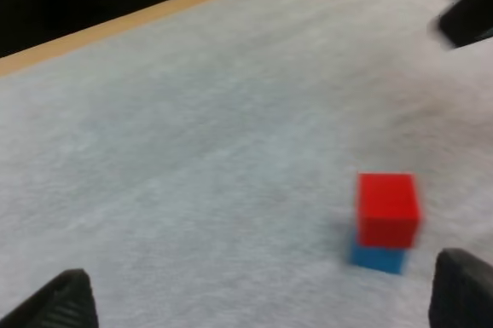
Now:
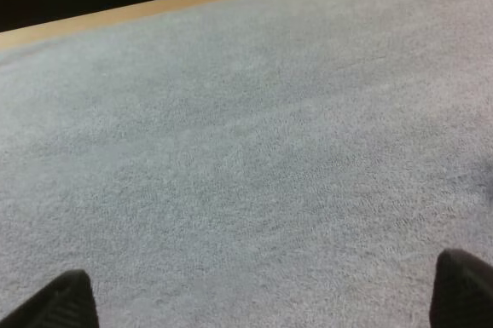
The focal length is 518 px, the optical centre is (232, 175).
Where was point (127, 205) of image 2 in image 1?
out of view
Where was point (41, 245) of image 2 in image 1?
out of view
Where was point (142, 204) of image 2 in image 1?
out of view
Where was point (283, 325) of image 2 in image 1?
out of view
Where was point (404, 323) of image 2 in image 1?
out of view
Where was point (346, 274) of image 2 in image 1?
out of view
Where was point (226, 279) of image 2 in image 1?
out of view
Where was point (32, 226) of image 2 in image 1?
out of view
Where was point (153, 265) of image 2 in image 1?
out of view
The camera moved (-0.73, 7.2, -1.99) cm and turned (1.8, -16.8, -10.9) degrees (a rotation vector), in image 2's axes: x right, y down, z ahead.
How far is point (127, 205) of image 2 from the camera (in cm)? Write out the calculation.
In image 1: out of view, so can't triangulate
Depth by eye ≈ 34.6 cm
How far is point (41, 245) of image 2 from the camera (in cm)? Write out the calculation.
In image 1: out of view, so can't triangulate
Depth by eye ≈ 33.3 cm
